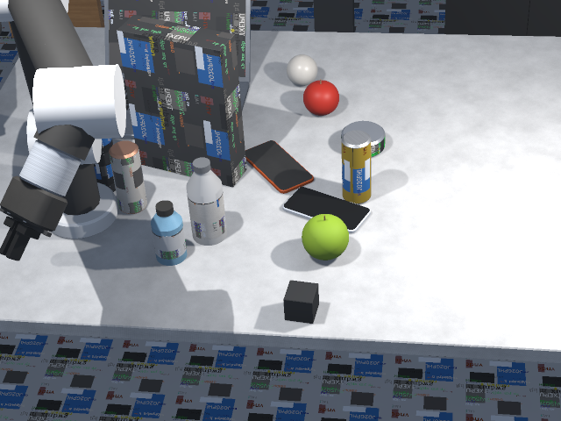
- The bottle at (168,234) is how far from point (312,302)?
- roughly 0.9ft
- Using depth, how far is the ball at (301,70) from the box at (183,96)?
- roughly 1.3ft
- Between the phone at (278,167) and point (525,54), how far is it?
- roughly 2.1ft
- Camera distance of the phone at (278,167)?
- roughly 7.1ft
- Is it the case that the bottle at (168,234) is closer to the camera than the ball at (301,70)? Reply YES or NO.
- YES
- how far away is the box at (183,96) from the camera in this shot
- roughly 6.7ft
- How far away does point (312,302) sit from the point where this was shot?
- roughly 5.9ft
